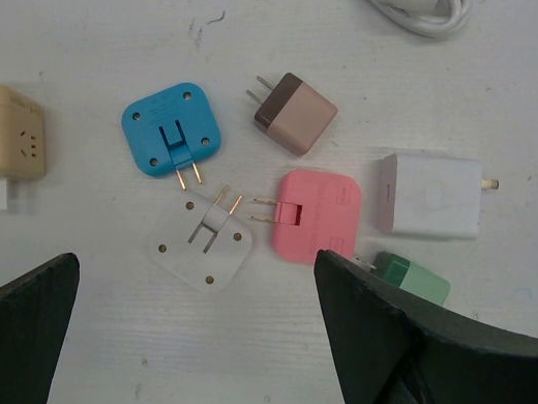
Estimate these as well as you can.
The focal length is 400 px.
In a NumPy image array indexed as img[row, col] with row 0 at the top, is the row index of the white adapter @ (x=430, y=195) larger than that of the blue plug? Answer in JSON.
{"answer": "yes"}
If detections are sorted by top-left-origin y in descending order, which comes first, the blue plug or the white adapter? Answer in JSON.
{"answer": "the white adapter"}
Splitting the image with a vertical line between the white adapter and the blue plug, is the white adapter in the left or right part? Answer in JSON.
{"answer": "right"}
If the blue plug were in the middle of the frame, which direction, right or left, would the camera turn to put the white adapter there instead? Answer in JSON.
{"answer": "right"}
